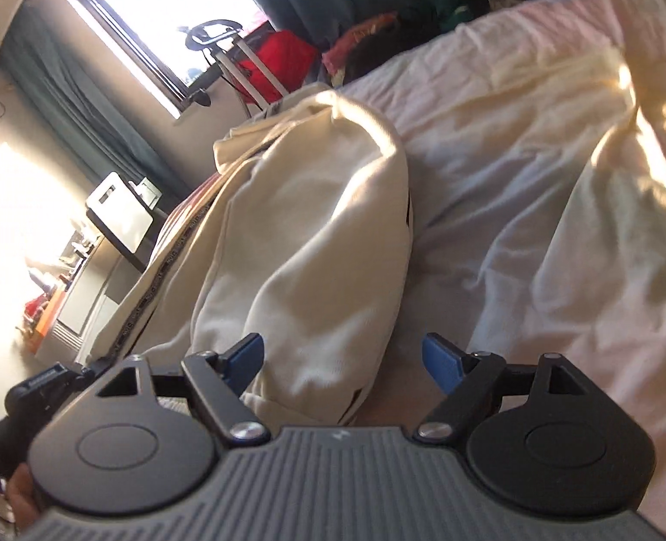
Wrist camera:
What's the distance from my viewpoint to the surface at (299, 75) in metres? 1.174 m from the camera.
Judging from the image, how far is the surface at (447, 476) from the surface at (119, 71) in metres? It's about 2.176 m.
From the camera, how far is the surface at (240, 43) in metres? It's roughly 1.015 m from the lens.
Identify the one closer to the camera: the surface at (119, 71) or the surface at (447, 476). The surface at (447, 476) is closer.
